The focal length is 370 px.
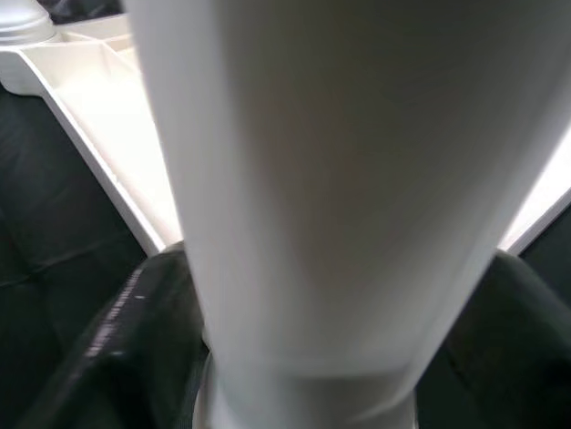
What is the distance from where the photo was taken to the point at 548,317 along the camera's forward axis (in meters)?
0.061

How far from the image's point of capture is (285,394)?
2.42 inches

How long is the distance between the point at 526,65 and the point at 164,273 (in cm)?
6.3

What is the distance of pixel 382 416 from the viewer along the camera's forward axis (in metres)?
0.066

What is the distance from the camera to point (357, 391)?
0.061 m

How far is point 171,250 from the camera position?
0.243 ft

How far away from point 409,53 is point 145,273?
0.182 ft

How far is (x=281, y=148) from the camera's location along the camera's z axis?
49 millimetres

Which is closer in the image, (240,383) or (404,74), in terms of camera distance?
(404,74)

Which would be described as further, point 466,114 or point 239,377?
point 239,377

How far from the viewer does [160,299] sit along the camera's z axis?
0.204ft

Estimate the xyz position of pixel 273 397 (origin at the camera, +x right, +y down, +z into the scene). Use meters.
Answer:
(-0.002, 0.031, 0.063)

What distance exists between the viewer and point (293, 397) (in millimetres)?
61

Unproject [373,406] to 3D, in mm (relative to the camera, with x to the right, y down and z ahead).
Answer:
(15, 33, 64)

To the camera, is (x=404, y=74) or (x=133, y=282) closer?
(x=404, y=74)

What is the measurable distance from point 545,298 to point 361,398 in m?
0.036

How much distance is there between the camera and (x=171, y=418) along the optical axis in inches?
2.40

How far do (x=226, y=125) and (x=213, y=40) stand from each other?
0.011 m

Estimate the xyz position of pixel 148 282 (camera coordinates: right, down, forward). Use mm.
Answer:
(-24, 12, 65)

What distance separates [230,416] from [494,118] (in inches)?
2.74
